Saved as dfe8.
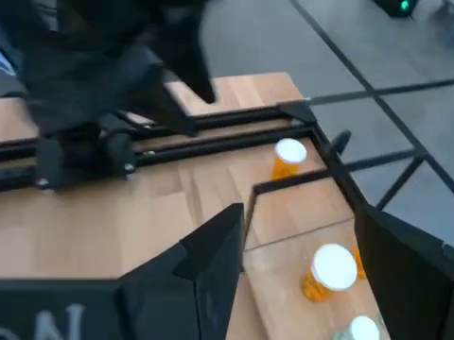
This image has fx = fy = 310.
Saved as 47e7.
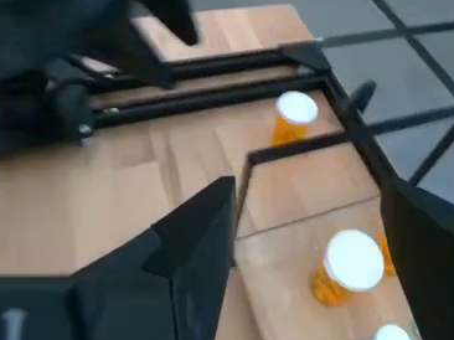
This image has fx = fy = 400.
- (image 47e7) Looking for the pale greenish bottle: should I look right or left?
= right
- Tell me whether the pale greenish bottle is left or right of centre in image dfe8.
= right
